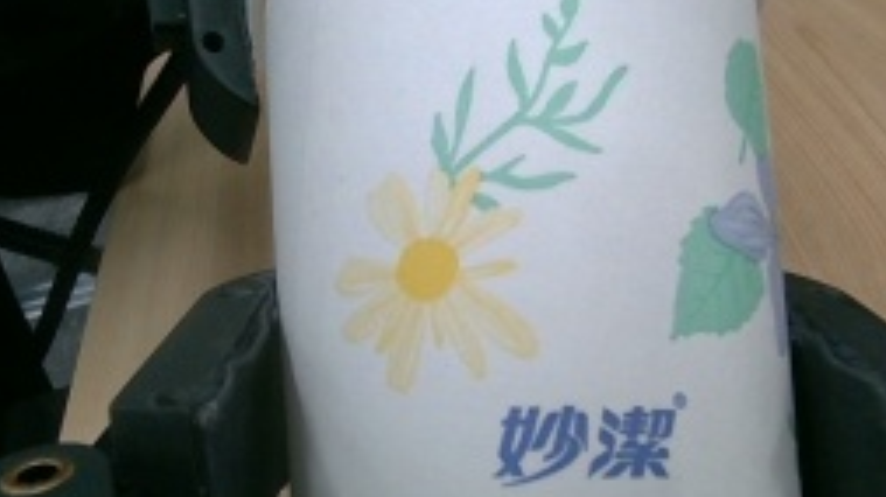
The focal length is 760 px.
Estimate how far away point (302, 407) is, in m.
0.08
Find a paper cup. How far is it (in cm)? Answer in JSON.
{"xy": [502, 8], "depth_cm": 7.0}
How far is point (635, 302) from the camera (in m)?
0.07
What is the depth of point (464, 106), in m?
0.07
